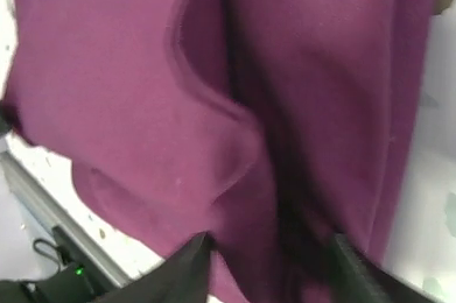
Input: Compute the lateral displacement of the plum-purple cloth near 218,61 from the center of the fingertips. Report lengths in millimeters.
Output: left by 17 millimeters
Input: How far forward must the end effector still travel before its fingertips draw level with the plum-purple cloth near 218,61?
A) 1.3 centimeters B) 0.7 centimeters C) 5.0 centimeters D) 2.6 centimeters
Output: C
